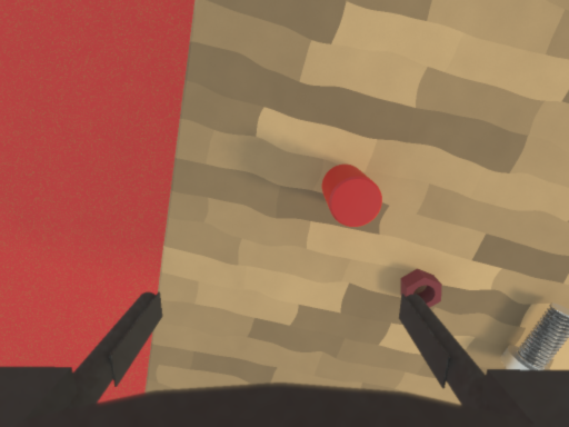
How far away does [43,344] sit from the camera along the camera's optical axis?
3.901ft

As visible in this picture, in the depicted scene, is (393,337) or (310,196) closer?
(310,196)

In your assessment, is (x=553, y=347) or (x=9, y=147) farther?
(x=9, y=147)

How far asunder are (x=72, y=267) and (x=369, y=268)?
1.189m

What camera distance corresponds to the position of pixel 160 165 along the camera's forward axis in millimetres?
946

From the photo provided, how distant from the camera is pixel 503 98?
0.623ft

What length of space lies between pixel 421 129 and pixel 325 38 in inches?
3.33

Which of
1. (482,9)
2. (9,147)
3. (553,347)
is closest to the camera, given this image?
(482,9)

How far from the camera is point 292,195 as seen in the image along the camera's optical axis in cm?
21.3

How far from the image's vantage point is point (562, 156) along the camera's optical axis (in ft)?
0.660

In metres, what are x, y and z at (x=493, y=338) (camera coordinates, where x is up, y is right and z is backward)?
(-0.105, 0.177, -0.252)

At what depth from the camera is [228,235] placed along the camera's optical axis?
224 mm

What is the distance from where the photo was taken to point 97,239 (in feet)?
3.395

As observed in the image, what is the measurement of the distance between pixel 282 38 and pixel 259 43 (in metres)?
0.015

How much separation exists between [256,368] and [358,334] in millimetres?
96

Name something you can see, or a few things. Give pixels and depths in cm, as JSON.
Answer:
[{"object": "bolt", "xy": [540, 341], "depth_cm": 22.8}, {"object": "cylinder", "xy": [351, 196], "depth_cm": 16.9}, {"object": "nut", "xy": [422, 279], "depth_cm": 21.8}]

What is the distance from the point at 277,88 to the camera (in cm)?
19.0

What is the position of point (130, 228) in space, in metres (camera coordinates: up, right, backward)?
(-0.051, -0.526, -1.019)
